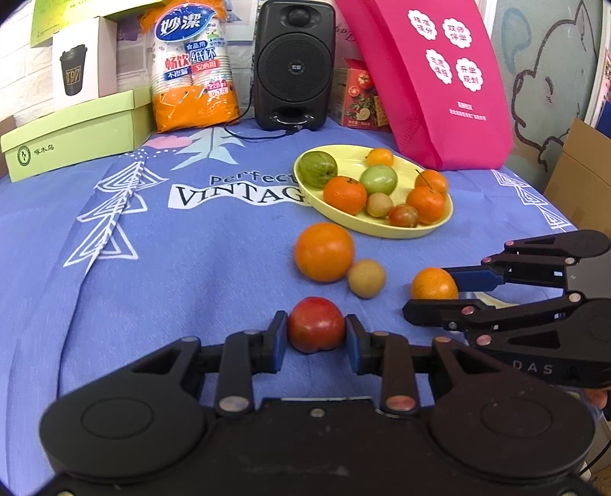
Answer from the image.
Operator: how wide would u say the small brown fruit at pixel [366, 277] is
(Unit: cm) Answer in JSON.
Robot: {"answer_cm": 2.6}
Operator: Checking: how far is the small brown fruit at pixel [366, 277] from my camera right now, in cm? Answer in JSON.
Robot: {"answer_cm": 18.4}
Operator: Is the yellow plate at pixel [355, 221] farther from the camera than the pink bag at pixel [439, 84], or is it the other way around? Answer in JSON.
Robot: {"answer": "pink bag"}
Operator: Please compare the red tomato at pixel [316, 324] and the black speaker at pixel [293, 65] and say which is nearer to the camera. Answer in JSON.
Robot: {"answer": "red tomato"}
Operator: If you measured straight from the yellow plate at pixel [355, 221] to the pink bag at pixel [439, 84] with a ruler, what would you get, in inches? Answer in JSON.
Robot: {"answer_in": 13.1}
